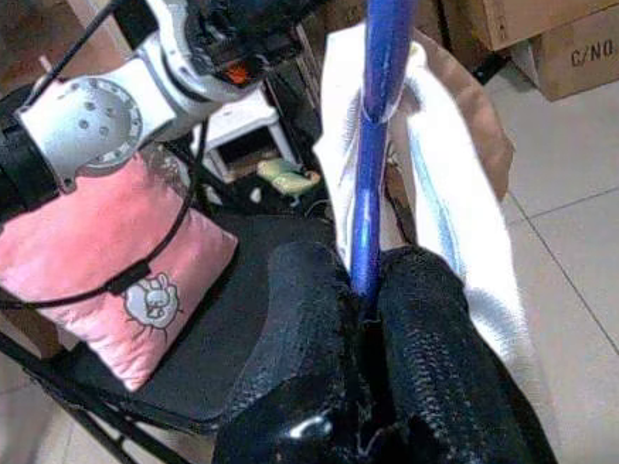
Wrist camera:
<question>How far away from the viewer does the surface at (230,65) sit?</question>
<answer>29.4 centimeters</answer>
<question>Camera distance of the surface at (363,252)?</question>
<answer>8.4 centimeters</answer>
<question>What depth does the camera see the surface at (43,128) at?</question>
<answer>32.5 centimeters</answer>
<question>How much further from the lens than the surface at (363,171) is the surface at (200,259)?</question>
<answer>78.3 centimeters</answer>
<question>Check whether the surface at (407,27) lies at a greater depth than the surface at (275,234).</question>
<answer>Nope</answer>
